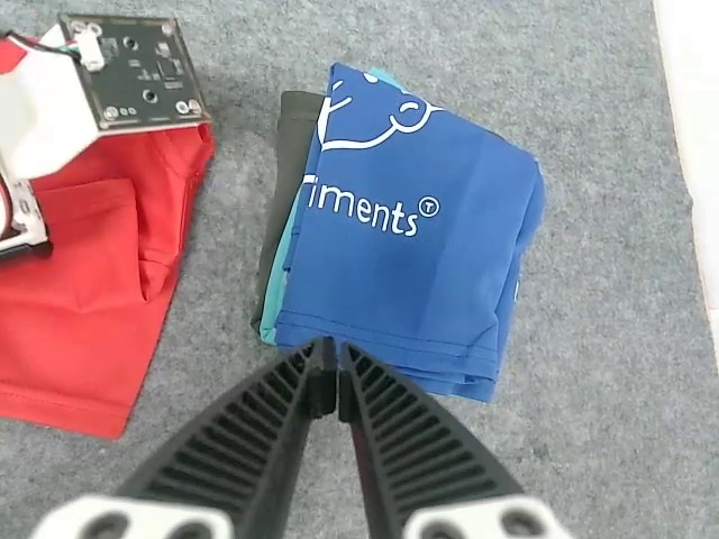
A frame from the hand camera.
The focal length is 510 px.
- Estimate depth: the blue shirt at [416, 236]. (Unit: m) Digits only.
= 0.289
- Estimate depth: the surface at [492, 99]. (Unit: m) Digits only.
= 0.406
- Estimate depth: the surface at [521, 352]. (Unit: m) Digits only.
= 0.374
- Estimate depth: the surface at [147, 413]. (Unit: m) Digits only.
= 0.279
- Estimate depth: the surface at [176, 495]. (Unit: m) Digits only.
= 0.079
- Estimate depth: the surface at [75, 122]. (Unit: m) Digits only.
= 0.164
